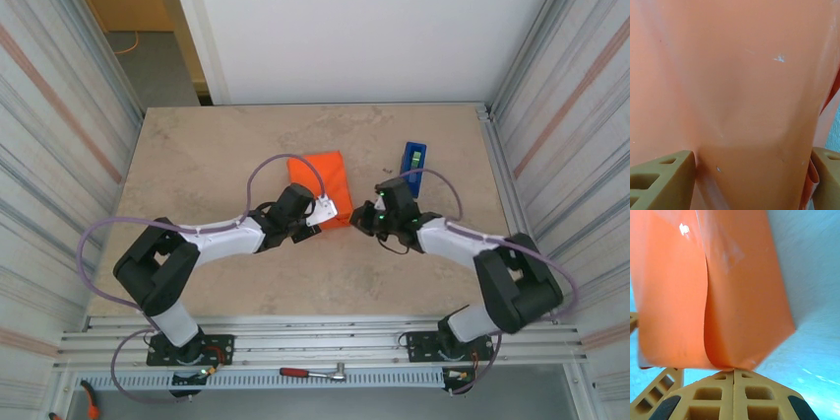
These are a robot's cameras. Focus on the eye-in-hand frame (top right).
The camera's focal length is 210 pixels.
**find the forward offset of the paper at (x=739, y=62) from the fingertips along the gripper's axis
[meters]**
0.005 meters

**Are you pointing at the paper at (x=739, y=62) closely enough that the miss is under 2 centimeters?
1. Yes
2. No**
2

